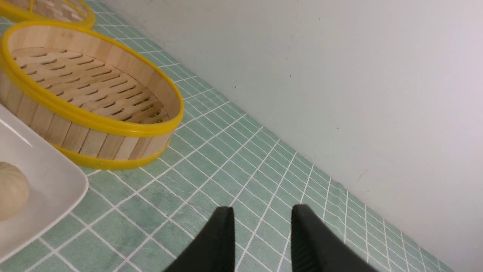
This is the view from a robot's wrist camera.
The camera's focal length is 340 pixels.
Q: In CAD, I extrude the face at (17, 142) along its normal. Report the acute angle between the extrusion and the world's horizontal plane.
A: 61 deg.
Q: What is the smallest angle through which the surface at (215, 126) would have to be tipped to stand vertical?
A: 90 deg.
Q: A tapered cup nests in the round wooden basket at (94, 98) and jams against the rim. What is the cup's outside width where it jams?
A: 21.4 cm.
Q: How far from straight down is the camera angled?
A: 66 deg.
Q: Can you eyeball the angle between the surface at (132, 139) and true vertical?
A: 2 deg.
